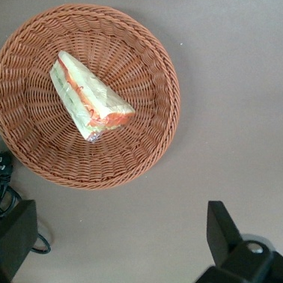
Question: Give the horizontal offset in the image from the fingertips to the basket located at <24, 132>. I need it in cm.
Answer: The lateral offset of the basket located at <24, 132> from the gripper fingertips is 18.8 centimeters left.

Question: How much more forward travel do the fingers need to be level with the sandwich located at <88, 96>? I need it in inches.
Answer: The forward distance from the fingertips along the tool axis to the sandwich located at <88, 96> is 9.3 inches.

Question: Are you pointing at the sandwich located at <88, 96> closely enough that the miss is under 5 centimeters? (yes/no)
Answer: no

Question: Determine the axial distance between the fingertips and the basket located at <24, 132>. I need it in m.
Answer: Projected onto the approach axis, the distance from the fingertips to the basket located at <24, 132> comes to 0.317 meters.

